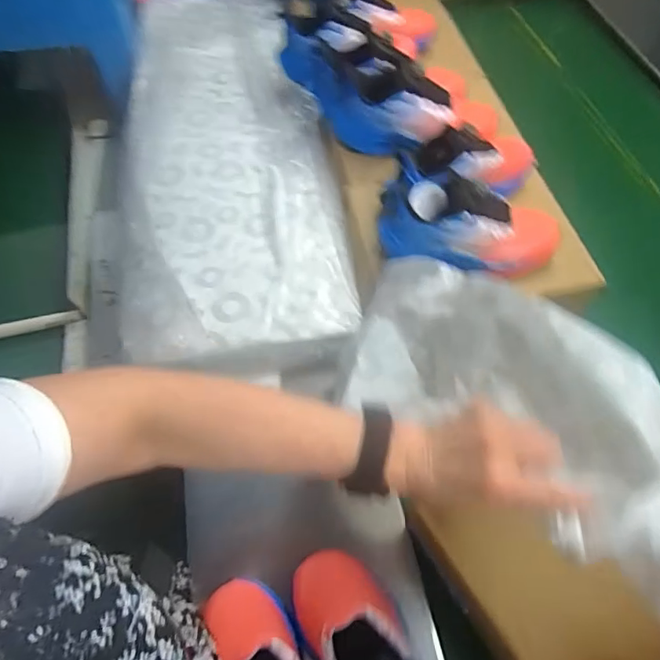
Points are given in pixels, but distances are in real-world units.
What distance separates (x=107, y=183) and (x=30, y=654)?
887mm

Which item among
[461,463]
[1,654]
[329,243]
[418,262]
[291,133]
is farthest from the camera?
[291,133]

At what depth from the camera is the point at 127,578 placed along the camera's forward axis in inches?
11.68

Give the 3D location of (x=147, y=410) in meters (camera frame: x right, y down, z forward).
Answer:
(-0.113, 0.051, 0.331)

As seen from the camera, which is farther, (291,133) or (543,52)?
(543,52)

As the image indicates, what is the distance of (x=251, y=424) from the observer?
0.349 meters

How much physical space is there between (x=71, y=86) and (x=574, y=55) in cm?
110.7

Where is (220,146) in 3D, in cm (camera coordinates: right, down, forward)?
(-17.5, -29.7, 83.5)

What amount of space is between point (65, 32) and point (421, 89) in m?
0.623

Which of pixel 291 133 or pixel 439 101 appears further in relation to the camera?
pixel 291 133

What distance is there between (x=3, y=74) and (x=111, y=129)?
9.07 inches

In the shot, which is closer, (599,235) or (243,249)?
(243,249)

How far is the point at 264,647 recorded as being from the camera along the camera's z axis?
45.3cm

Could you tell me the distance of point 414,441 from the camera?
0.367 m

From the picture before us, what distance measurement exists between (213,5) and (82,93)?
1.075ft

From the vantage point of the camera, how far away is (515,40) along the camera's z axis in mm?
1105

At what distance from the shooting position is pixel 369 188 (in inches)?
28.75

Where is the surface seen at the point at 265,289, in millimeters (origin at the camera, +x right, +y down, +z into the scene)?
(-82, -53, 674)

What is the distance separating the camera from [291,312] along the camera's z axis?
0.654m

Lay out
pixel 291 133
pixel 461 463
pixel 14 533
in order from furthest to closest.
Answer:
1. pixel 291 133
2. pixel 461 463
3. pixel 14 533

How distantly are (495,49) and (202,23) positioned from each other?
2.076ft

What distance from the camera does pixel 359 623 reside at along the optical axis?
0.459 metres

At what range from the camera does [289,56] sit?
2.711 ft
